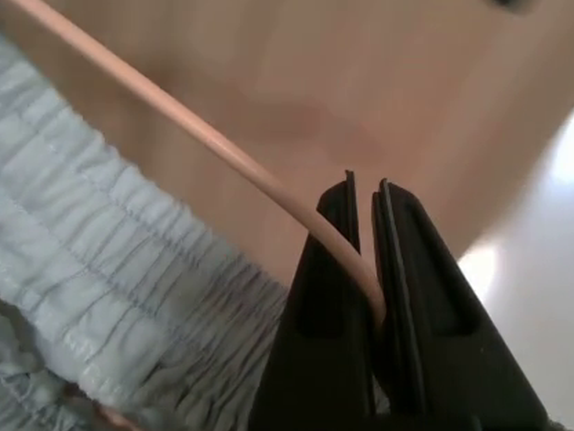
Pixel (215,32) — depth? -> ~58.9 cm
Pixel (566,180) — depth? -> ~69.1 cm
Pixel (322,40) — depth? -> ~62.6 cm
Pixel (508,239) — depth? -> ~78.4 cm
